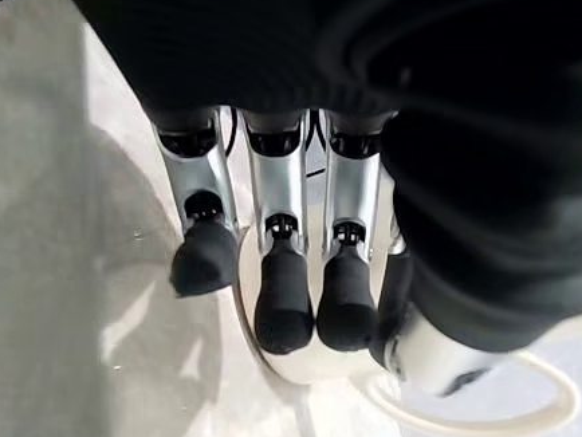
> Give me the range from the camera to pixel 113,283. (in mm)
About 123 mm.
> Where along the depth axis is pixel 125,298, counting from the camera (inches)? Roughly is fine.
About 5 in from the camera.
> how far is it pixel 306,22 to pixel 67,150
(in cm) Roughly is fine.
9 cm or so.
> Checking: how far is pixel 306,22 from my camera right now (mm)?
I'd say 61 mm.
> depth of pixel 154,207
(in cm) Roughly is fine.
Roughly 15 cm.
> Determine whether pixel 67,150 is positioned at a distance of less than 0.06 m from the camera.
no
